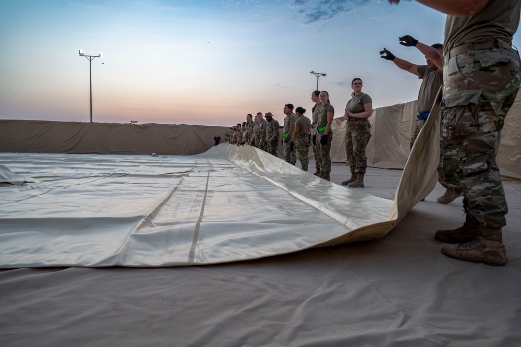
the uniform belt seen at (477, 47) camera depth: 5.8 feet
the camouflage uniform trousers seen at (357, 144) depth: 15.4 feet
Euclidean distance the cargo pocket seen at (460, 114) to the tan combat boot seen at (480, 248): 2.1 feet
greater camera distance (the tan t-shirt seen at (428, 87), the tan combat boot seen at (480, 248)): the tan t-shirt
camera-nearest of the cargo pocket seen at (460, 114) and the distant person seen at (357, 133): the cargo pocket
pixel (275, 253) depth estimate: 5.4 feet
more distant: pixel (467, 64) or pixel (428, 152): pixel (428, 152)
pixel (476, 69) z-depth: 5.7 feet
